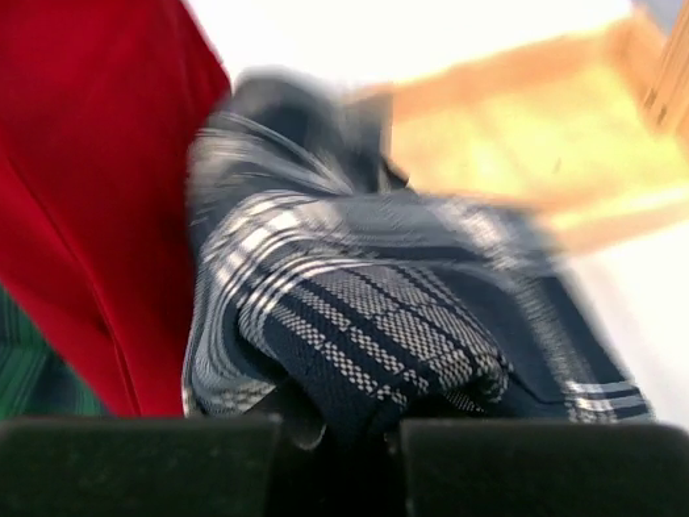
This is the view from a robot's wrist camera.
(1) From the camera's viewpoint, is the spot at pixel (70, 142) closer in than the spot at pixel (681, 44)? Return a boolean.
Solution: True
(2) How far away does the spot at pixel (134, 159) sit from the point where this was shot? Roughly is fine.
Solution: 25 centimeters.
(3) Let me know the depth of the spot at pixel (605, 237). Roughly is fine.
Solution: 44 centimeters.
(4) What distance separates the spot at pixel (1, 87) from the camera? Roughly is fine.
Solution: 19 centimeters.
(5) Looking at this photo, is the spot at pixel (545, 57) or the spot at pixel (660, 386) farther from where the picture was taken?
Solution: The spot at pixel (545, 57).
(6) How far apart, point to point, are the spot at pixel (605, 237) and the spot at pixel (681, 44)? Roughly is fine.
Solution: 18 centimeters.
